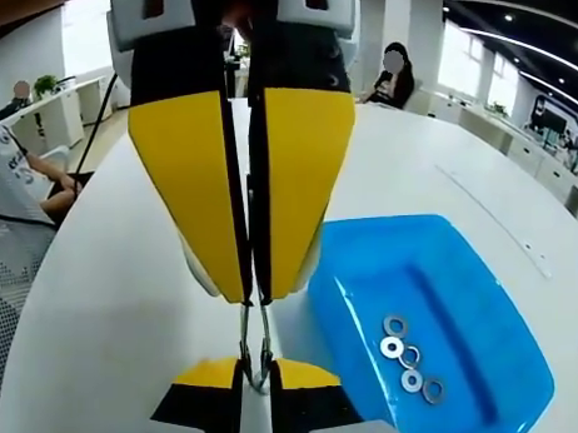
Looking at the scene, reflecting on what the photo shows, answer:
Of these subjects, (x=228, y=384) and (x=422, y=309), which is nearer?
(x=228, y=384)

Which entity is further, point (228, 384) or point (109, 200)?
point (109, 200)

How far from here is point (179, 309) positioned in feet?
0.520

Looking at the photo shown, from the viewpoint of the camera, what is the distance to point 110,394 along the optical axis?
9.9 centimetres

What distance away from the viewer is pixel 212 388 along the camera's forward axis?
0.072m

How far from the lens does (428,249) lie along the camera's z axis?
19.7cm

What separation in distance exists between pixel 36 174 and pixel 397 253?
3.199 ft

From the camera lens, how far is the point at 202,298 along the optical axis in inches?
6.66

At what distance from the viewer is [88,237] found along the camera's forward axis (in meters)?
0.202

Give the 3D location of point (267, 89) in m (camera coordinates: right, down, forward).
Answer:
(-0.004, -0.028, 0.054)

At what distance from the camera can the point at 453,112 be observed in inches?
96.14

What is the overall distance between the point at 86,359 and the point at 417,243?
0.839 ft

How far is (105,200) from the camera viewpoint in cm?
25.3

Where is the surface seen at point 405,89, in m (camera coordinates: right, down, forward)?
(1.030, -1.110, 1.955)

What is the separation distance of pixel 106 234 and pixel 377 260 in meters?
0.242

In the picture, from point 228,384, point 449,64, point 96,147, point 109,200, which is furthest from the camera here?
point 449,64

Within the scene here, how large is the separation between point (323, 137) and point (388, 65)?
2.383 metres
